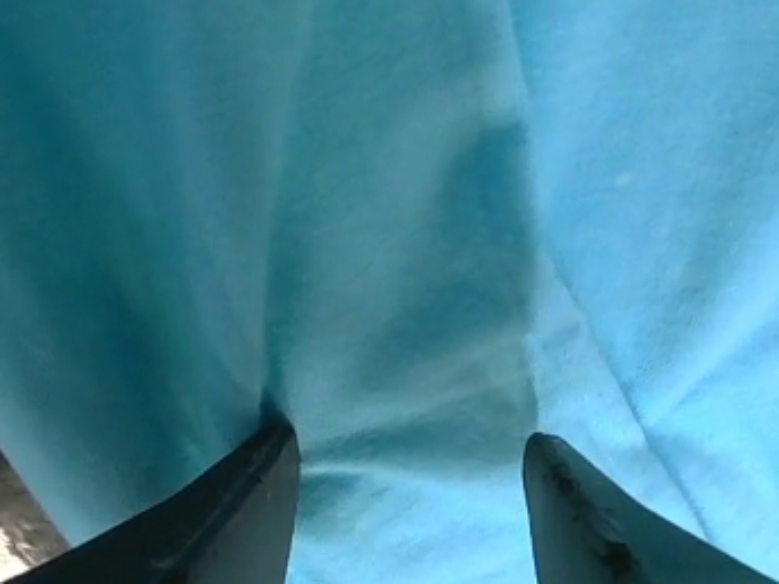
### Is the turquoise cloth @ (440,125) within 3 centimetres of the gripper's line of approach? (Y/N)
N

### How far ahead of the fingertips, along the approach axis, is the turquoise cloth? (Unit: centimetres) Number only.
1.6

